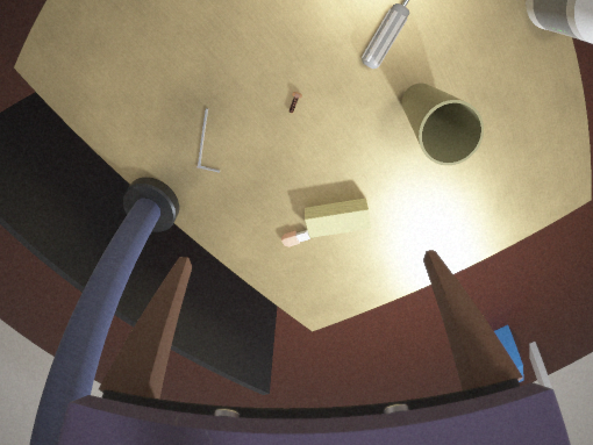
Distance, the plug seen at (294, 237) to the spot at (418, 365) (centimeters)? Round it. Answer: 237 centimeters
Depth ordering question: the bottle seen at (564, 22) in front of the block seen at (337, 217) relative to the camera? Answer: yes
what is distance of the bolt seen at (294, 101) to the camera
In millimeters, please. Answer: 330 millimeters
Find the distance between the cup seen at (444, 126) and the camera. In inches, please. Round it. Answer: 12 inches
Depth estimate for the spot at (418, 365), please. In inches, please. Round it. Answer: 88 inches
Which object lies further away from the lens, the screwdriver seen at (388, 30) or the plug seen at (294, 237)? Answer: the plug
